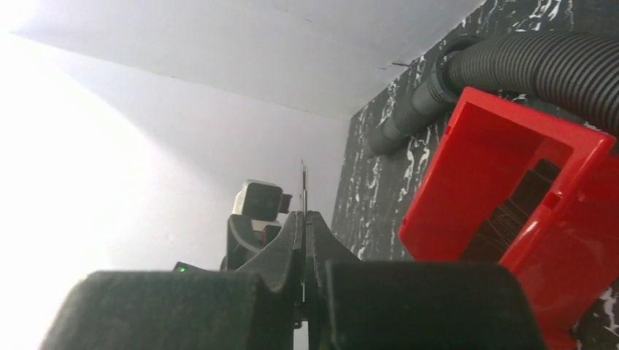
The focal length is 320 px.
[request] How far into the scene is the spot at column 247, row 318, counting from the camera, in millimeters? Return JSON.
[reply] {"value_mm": 32}
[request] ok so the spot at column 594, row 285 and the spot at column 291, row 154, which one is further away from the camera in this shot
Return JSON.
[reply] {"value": "spot at column 291, row 154"}
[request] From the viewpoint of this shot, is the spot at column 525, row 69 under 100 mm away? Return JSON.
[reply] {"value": false}
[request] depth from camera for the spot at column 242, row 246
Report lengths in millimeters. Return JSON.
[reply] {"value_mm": 272}
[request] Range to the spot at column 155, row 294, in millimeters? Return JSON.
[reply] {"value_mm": 32}
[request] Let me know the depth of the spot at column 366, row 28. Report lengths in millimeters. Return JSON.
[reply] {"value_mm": 487}
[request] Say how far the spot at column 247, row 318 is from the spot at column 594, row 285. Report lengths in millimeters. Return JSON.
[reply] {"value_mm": 234}
